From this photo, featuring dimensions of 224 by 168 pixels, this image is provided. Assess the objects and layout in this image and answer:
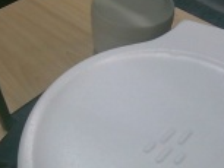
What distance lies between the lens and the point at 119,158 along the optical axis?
0.072 meters

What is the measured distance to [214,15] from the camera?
172.9cm

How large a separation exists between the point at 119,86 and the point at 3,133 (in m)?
0.321

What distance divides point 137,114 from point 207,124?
1.7 cm

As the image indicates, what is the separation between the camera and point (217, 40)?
0.102m

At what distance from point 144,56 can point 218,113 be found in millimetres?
26

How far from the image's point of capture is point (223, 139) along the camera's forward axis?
0.242ft

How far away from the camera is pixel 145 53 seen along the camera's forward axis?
9.1cm

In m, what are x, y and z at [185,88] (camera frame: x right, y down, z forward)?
(0.019, 0.001, 0.083)

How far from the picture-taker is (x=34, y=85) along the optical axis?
0.414 metres

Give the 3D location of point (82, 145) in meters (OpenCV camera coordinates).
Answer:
(-0.007, 0.014, 0.074)

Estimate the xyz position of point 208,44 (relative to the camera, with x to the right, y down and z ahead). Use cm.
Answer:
(2.9, -1.2, 9.7)

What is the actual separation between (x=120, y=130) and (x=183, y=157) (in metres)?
0.016

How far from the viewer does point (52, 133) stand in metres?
0.076

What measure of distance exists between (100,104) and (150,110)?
0.013m

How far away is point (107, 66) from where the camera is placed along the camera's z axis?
0.089 meters

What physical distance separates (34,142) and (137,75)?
0.032 metres

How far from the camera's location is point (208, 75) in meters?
0.085
